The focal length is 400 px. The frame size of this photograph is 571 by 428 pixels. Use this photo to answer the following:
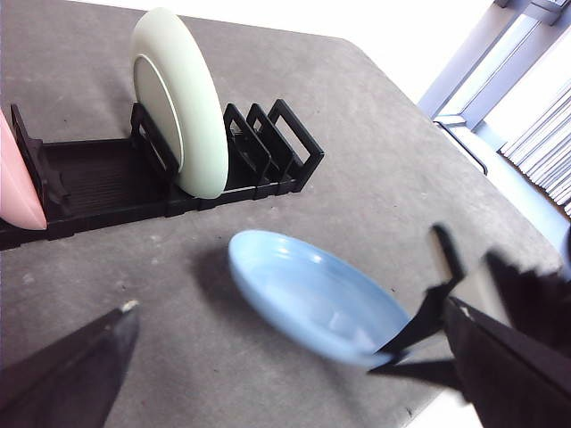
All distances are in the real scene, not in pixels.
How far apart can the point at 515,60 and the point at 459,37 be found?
2.025 meters

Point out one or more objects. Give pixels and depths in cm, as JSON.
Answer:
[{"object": "green plate", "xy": [184, 98], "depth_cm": 35.2}, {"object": "rack", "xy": [98, 178], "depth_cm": 45.9}, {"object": "blue plate", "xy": [309, 291], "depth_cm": 43.9}]

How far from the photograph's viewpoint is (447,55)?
156.0cm

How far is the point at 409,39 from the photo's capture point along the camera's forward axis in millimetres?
1333

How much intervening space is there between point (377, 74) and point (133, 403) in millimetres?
969

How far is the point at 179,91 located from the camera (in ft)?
1.156

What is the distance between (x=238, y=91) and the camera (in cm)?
72.0

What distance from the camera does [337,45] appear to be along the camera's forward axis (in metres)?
1.076

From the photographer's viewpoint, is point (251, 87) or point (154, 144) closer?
point (154, 144)

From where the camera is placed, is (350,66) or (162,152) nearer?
(162,152)

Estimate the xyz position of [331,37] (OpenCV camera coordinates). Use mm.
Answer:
(105, -480, 1099)

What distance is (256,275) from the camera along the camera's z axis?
0.412 metres

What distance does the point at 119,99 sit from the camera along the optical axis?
0.567 meters

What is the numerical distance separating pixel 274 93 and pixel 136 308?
0.512 meters

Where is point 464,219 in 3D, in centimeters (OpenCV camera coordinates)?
(32.9, 1.0, 77.8)

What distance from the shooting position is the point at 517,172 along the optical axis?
10.958 feet

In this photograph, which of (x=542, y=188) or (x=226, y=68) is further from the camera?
(x=542, y=188)

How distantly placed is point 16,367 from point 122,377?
1.30 inches
